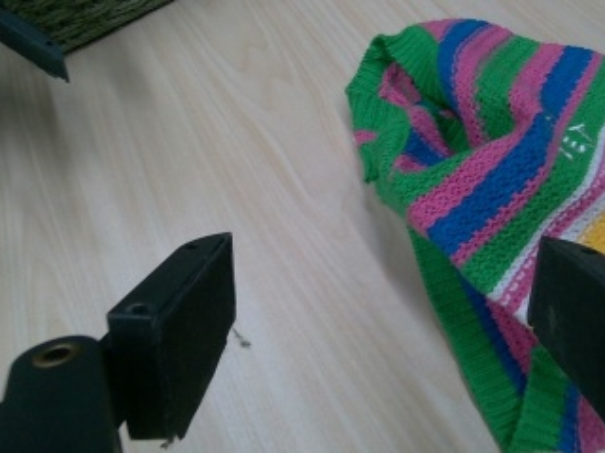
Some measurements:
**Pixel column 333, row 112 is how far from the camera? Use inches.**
Close to 9.9 in.

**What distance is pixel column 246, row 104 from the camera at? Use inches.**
About 10.7 in from the camera.

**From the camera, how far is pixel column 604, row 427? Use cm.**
Estimated at 15.0 cm.

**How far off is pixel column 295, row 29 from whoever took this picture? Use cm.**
Somewhere near 28.8 cm.

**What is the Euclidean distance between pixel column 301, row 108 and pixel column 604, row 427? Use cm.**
Estimated: 22.2 cm.

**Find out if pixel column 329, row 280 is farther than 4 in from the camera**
Yes

